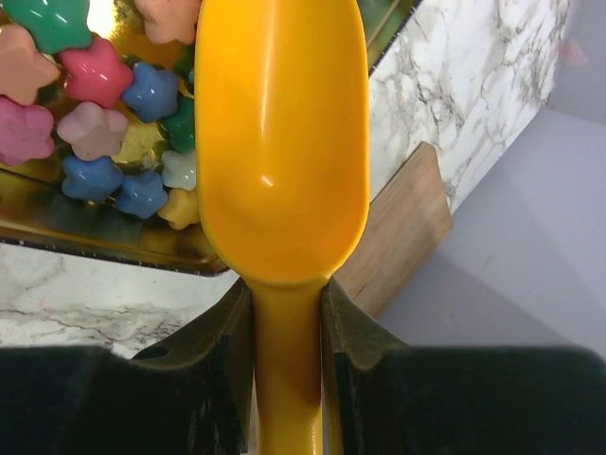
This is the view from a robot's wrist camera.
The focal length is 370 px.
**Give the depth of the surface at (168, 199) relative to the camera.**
Roughly 7.1 inches.

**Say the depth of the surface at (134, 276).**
Roughly 8.4 inches.

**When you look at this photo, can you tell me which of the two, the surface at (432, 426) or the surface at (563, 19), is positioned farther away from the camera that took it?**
The surface at (563, 19).

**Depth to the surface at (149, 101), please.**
Roughly 5.8 inches.

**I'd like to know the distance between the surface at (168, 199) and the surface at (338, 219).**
Roughly 3.6 inches.

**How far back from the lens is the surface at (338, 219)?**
Roughly 5.2 inches.

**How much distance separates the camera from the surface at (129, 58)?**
Roughly 5.6 inches.

